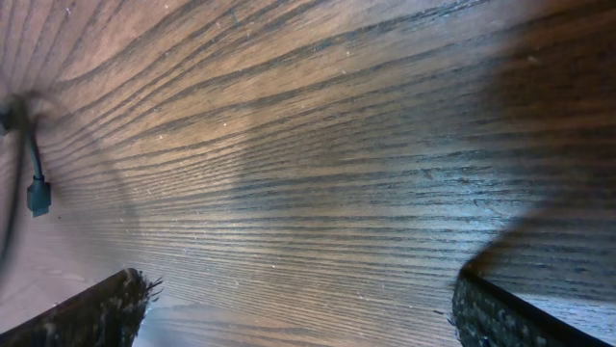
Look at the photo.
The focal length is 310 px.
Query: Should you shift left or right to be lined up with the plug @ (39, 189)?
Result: Left
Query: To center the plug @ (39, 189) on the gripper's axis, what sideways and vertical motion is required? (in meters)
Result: 0.216 meters to the left and 0.046 meters down
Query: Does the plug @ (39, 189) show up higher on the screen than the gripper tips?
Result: Yes
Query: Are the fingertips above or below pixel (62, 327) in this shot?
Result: Above
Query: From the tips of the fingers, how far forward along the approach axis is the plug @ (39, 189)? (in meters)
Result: 0.148 meters
